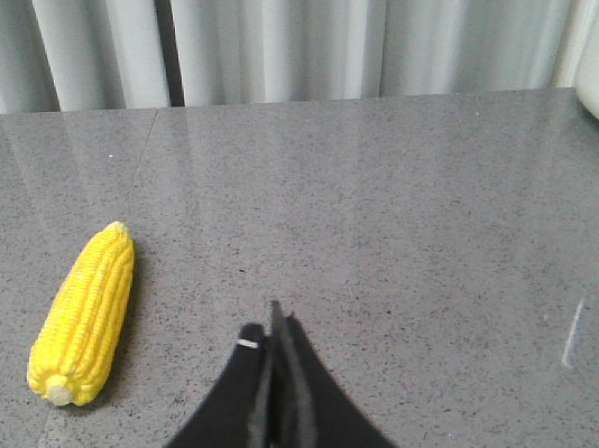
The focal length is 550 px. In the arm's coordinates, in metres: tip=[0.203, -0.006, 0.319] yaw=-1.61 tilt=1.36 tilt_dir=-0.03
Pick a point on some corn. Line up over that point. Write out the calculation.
Corn: pixel (73, 348)
Going straight down, the gripper lands: below the picture
Error right in the picture: about -0.134 m
Error up in the picture: about 0.163 m
Picture right, in the arm's axes = (cos(yaw), sin(yaw)) = (cos(-1.61), sin(-1.61)) = (-0.039, -0.999)
Picture up, in the arm's axes = (-sin(yaw), cos(yaw)) = (0.999, -0.039)
Move = error right * picture right + error up * picture up = -0.134 * (-0.039, -0.999) + 0.163 * (0.999, -0.039) = (0.168, 0.128) m
New position = tip + move = (0.203, -0.006) + (0.168, 0.128) = (0.371, 0.122) m
Length of the move = sqrt(0.168^2 + 0.128^2) = 0.211 m
Already lined up (within 0.02 m)? 0.211 >= 0.02, so no
